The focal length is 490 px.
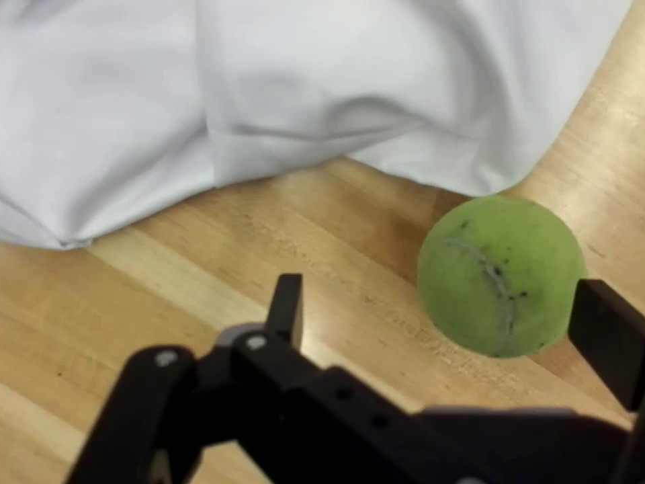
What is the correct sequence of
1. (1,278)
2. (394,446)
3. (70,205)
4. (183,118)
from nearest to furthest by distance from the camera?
1. (394,446)
2. (183,118)
3. (70,205)
4. (1,278)

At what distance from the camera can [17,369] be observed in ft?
0.958

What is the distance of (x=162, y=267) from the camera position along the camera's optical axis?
0.260 m

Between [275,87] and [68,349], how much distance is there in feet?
0.640

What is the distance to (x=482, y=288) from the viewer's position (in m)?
0.166

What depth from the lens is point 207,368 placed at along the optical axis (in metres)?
0.112

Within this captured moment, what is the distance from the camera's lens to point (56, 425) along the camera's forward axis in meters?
0.301

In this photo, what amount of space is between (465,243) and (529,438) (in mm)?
94

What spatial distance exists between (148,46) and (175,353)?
15.2 centimetres

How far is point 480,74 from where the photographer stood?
183 mm

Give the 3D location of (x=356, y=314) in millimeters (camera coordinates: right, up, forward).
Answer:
(17, -37, 249)

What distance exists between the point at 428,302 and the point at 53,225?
17.8 centimetres

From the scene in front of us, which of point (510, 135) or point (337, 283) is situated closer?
point (510, 135)

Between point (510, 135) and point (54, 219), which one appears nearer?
point (510, 135)

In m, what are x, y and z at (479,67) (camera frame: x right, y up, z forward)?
(0.059, 0.066, 0.182)

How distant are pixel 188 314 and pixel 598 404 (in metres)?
0.215

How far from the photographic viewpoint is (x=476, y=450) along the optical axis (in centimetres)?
7.9

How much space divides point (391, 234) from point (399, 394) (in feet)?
0.287

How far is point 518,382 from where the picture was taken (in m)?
0.244

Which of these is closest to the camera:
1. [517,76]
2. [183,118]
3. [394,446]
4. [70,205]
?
[394,446]

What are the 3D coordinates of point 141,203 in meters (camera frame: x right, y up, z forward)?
(-0.085, 0.018, 0.237)

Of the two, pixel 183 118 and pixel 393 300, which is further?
pixel 393 300

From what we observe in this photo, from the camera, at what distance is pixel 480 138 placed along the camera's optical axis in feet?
0.622
